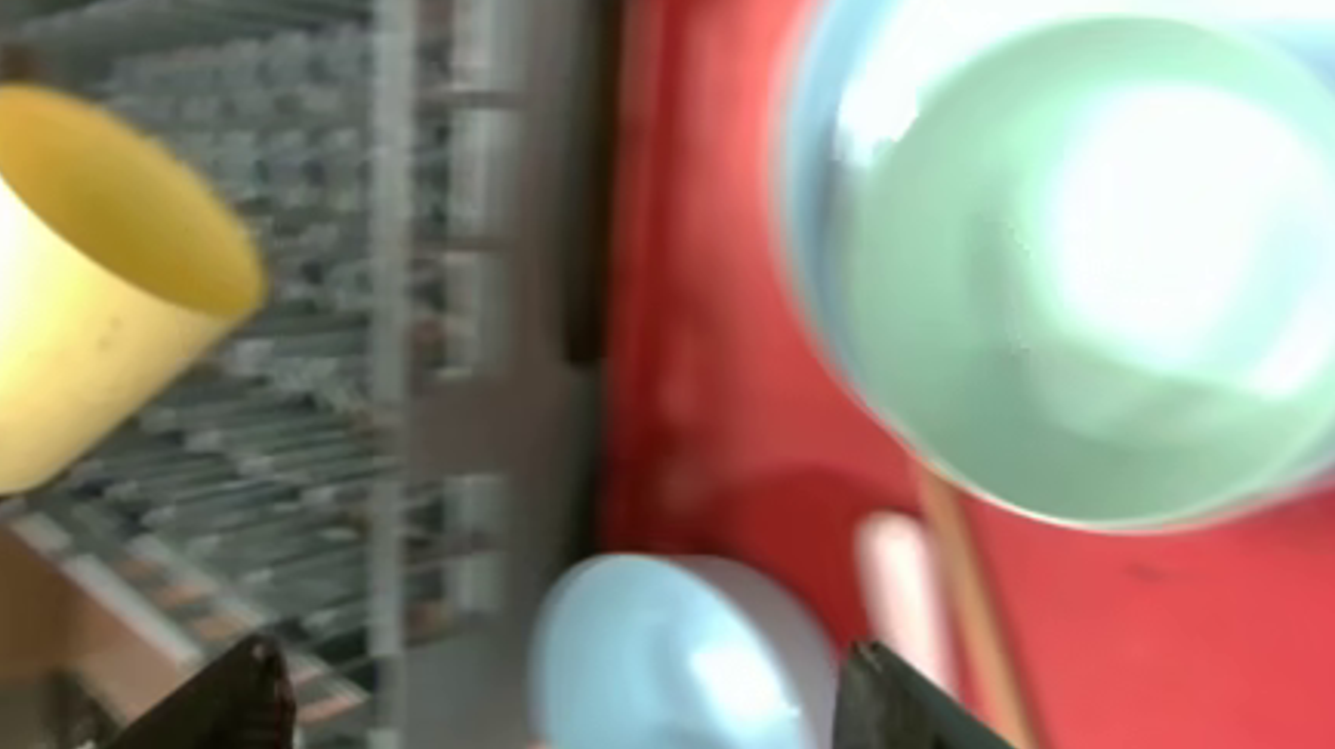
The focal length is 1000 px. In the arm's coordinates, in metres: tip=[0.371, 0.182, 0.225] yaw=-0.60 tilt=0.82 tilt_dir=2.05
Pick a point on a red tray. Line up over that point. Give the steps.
Red tray: pixel (1293, 661)
Spot straight below the gripper: (1164, 411)
Offset right in the picture ≈ 0.030 m
Offset up in the picture ≈ -0.060 m
Picture right, in the arm's axes = (cos(yaw), sin(yaw)) = (cos(-0.60), sin(-0.60)) = (0.825, -0.565)
Picture up, in the arm's axes = (-sin(yaw), cos(yaw)) = (0.565, 0.825)
Move = offset right · picture right + offset up · picture up = 0.030 · (0.825, -0.565) + (-0.060) · (0.565, 0.825) = (-0.009, -0.066) m
Target = tip + move = (0.371, 0.182) + (-0.009, -0.066) = (0.362, 0.116) m
Distance to move = √((-0.009)² + (-0.066)²) = 0.067 m
Lined up to begin with (within 0.02 m)? 0.067 ≥ 0.02, so no
